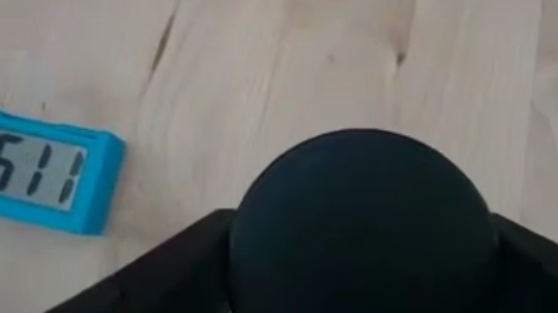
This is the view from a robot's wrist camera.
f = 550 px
Depth of the spot at column 339, row 0 from the viewer? Use a full sentence.

The spot at column 339, row 0 has a depth from the camera of 20.5 cm.

dist the spot at column 278, row 197 to the spot at column 342, row 21? Use a full sentence.

The vector from the spot at column 278, row 197 to the spot at column 342, row 21 has a length of 12.9 cm.

Give me the range from the camera to the spot at column 80, row 170. Use a full sentence.

Seen from the camera, the spot at column 80, row 170 lies at a depth of 18.7 cm.

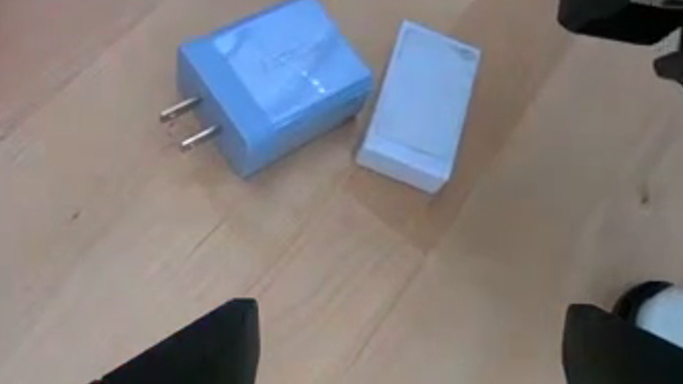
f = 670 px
Depth of the spot at column 526, row 150 from the viewer? Use a full sentence.

The spot at column 526, row 150 has a depth from the camera of 28.1 cm.

dist the spot at column 345, row 298 to the spot at column 44, row 333? Use a full sentence.

The vector from the spot at column 345, row 298 to the spot at column 44, row 333 has a length of 10.0 cm.

Give me the range from the camera to the spot at column 44, row 333. Use a full sentence.

Seen from the camera, the spot at column 44, row 333 lies at a depth of 20.7 cm.

